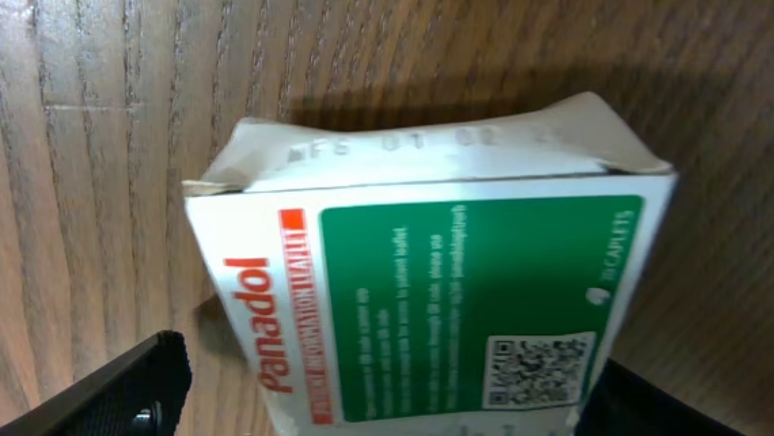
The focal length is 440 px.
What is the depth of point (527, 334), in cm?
5.9
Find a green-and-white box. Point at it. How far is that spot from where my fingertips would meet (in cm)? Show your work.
Where the fingertips would meet: at (343, 353), depth ≈ 9.5 cm
Green-and-white box: at (425, 251), depth ≈ 5.3 cm
Ahead = object depth − fingertip depth = 5.3 − 9.5 = -4.2 cm
Right of the fingertips ≈ 1.0 cm
Down from the fingertips ≈ -2.7 cm
Distance = √(ahead² + right² + down²) = √((-4.2)² + 1.0² + (-2.7)²) = 5.1 cm
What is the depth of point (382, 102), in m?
0.071
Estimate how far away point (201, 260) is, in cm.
9.1
